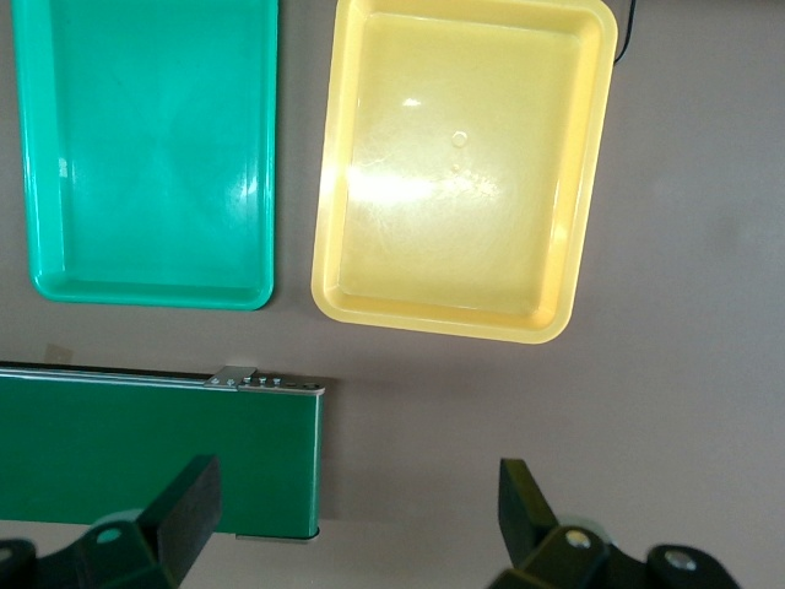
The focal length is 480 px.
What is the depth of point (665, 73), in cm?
47.1
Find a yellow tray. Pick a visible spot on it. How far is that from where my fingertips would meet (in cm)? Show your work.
Where the fingertips would meet: at (364, 469), depth ≈ 16.4 cm
Yellow tray: at (467, 104), depth ≈ 47.7 cm
Forward = object depth − fingertip depth = 47.7 − 16.4 = 31.3 cm
Right of the fingertips ≈ 8.3 cm
Down from the fingertips ≈ -25.3 cm
Distance = √(forward² + right² + down²) = √(31.3² + 8.3² + (-25.3)²) = 41.1 cm
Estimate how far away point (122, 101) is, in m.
0.483
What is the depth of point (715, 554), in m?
0.545
